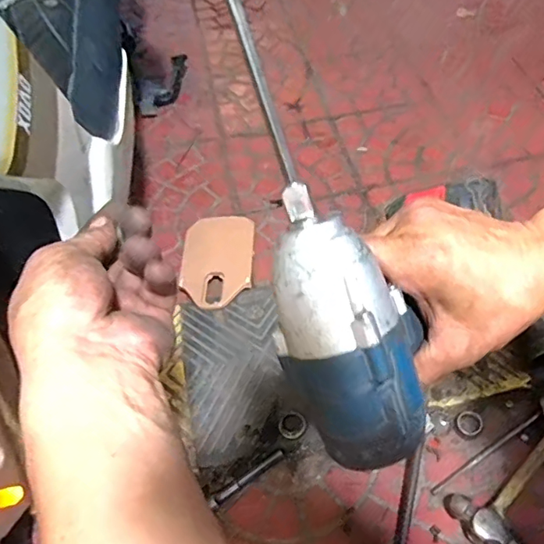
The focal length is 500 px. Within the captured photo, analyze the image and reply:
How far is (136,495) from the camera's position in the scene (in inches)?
8.64

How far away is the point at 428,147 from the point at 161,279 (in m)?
0.912

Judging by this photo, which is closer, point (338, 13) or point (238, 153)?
point (238, 153)

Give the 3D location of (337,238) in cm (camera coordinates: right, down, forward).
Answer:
(3.0, -1.5, 23.0)

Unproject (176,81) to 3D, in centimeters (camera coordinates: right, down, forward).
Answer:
(-22.8, -46.1, 134.4)

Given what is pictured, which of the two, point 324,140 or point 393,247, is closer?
point 393,247

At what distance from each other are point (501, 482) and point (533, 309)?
45.3 centimetres

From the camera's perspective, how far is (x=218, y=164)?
1155mm

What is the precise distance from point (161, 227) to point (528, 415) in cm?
73.2

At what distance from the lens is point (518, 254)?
27.7 centimetres

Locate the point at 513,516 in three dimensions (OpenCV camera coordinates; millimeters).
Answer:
(309, 312, 580)

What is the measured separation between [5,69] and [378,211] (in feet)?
2.188

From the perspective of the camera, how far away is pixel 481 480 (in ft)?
2.030

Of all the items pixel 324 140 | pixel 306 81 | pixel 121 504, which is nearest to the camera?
pixel 121 504

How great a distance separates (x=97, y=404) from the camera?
25.0 cm

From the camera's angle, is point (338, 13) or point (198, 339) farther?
point (338, 13)

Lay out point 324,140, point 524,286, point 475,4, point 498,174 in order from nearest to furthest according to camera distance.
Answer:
point 524,286 < point 498,174 < point 324,140 < point 475,4

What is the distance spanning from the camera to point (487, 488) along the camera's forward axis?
61.1 cm

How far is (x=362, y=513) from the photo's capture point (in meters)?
0.621

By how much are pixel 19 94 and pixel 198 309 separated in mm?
465

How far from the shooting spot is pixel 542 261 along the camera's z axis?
27.2cm

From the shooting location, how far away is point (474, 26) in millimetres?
1377

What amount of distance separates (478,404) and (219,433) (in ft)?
1.230
